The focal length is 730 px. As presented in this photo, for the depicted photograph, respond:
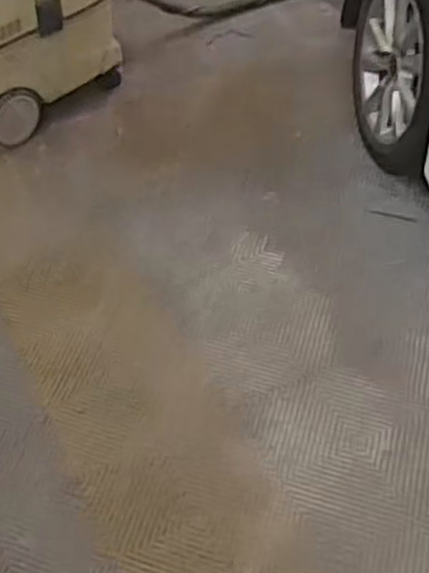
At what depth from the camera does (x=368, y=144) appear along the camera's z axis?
2.261 meters

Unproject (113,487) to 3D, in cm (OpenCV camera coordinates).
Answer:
(-22.8, 44.9, 161.0)

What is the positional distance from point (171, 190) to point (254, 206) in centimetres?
25.0

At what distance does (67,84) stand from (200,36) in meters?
0.605

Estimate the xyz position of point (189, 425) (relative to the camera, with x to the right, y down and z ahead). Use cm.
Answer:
(-6.1, 32.8, 171.5)

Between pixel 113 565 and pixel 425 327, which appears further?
pixel 425 327

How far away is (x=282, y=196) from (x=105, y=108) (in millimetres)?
629

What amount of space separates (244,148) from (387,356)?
2.588ft

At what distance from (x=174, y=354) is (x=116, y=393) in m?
0.184

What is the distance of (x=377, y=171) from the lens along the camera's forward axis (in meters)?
2.238

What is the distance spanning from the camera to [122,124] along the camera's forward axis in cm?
227.5

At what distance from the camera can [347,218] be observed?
84.25 inches

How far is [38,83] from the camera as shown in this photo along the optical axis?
6.933ft

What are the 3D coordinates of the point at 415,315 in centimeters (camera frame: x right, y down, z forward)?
(51.9, 7.5, 196.3)

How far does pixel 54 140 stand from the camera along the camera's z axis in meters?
2.220

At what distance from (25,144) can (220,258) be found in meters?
0.713

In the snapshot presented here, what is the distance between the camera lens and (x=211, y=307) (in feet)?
6.409

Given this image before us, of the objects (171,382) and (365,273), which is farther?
(365,273)

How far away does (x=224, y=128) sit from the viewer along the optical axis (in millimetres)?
2297

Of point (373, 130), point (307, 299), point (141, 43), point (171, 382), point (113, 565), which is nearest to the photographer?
point (113, 565)

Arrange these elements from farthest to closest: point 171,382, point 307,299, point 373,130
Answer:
point 373,130
point 307,299
point 171,382

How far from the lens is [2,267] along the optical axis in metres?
1.972
